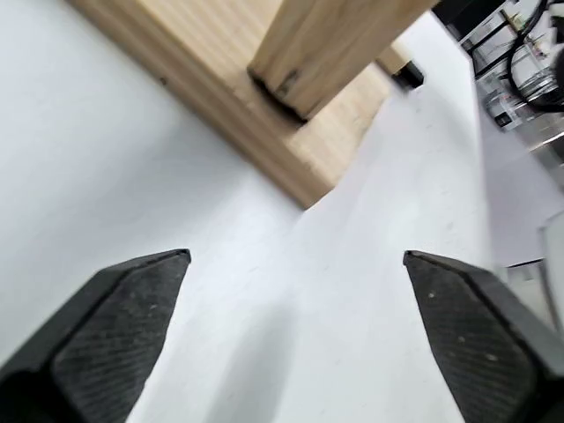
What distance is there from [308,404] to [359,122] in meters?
0.172

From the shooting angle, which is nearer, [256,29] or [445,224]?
[256,29]

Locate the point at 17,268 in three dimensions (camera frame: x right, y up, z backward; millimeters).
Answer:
(-87, -11, -84)

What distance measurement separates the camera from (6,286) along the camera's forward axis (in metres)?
0.082

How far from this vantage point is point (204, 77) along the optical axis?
128mm

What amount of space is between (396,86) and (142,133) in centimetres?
28.6

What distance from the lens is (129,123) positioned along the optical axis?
117 millimetres

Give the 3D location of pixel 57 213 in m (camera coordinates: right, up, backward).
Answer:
(-0.082, 0.007, -0.094)

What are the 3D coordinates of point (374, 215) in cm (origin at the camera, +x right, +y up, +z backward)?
(6.1, 1.2, -19.5)

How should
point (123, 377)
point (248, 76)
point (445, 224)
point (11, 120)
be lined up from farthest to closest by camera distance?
point (445, 224) > point (248, 76) > point (11, 120) > point (123, 377)

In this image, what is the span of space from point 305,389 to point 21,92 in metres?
0.166

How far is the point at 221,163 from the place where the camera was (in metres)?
0.136

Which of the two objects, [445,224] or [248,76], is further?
[445,224]

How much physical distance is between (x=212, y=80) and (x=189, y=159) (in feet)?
0.130

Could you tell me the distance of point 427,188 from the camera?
253 mm

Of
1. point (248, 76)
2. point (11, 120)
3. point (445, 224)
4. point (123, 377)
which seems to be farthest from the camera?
point (445, 224)

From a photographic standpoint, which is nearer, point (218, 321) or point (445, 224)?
point (218, 321)

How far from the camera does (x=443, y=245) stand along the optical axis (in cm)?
23.2

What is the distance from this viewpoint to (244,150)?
0.145 m

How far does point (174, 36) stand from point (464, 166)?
0.333m

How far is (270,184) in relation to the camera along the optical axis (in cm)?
14.9

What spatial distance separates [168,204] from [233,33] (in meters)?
0.101

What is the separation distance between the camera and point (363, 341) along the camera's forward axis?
0.148 metres
